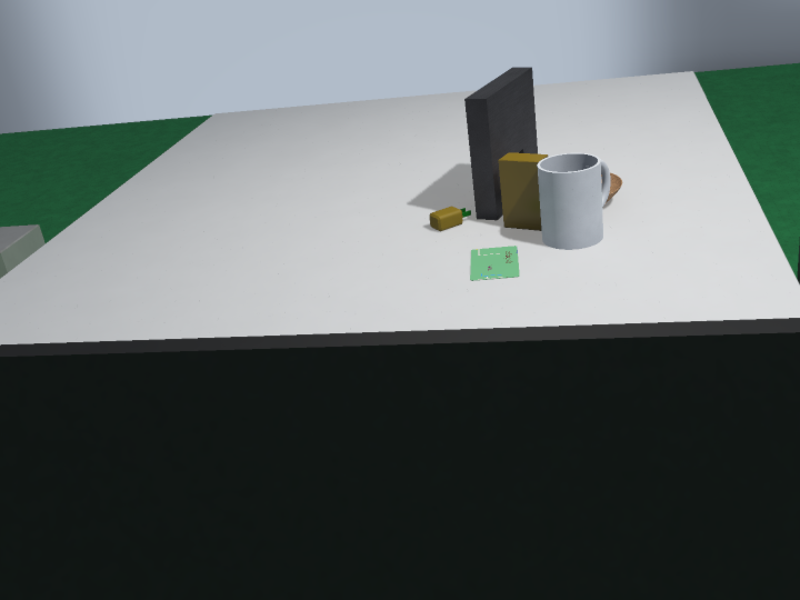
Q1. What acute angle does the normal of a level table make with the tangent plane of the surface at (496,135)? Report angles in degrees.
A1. 0

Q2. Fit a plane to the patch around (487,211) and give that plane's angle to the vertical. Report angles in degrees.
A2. 0

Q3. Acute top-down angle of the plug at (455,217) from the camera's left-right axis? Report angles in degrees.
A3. 30

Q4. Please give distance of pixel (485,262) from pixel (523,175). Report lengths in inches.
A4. 4.9

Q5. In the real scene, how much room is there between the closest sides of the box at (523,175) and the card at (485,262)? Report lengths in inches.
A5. 2.0

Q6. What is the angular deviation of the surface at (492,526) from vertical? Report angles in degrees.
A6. 0

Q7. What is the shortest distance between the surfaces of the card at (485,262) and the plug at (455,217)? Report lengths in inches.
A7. 3.0

